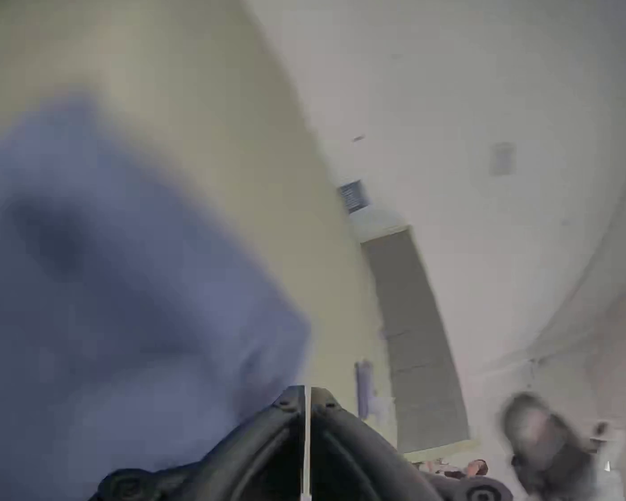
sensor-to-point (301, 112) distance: 93.3 cm
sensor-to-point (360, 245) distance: 138.7 cm
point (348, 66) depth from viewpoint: 88.0 cm
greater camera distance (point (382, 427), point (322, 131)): Point (322, 131)
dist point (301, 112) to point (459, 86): 73.8 cm
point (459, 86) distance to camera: 89.2 cm
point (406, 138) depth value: 111.5 cm
